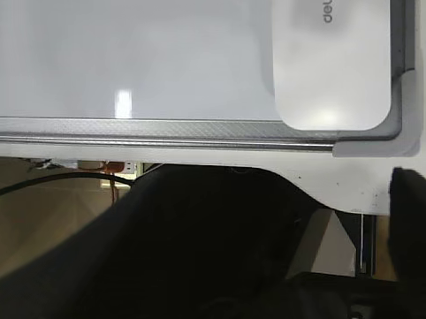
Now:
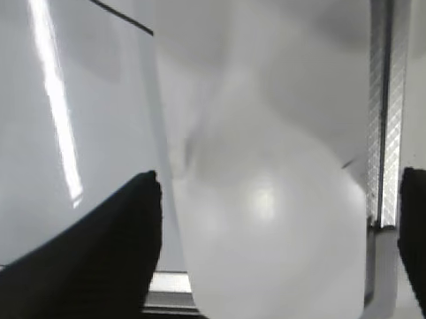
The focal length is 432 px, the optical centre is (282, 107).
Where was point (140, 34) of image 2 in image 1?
out of view
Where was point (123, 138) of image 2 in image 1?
[238, 19]
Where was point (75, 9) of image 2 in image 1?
out of view
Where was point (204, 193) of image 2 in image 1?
[291, 13]
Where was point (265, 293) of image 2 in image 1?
[324, 91]
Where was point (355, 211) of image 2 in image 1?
[383, 17]
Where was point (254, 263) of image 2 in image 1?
[319, 63]
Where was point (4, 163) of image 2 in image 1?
[162, 40]
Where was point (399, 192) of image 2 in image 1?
[418, 52]
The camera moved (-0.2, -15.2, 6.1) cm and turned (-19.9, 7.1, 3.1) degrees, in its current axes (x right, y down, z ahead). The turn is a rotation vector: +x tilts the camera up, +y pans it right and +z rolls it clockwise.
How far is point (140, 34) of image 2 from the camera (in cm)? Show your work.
Same point in image 1: out of view, so can't triangulate
Depth by eye: about 15.3 cm
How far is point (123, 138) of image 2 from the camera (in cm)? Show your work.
Same point in image 1: (238, 19)
Lens distortion: small
Corrected for the turn = (238, 19) rotated by (19.9, -7.1, -3.1) degrees = (161, -157)
Disparity in y = -157 - 138 = -295 px
Pixels from centre = -157 - 107 = -264 px
Depth = (focal length * move down - pixels from centre * move ahead) / disparity = (432 * (-15.2) - (-264) * 6.1) / (-295) = (-6566.4 - (-1610.4)) / (-295) = -4956 / (-295) = 16.8 cm
